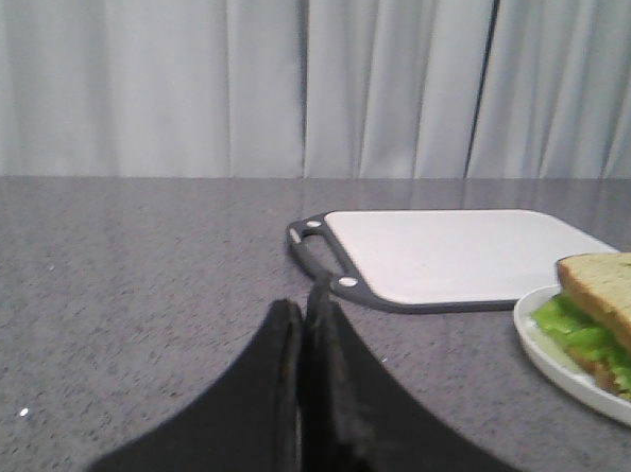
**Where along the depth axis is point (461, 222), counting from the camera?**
63.6 cm.

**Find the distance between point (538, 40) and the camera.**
81.9 cm.

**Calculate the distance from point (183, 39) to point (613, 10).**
66.7 cm.

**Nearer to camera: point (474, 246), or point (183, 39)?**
Point (474, 246).

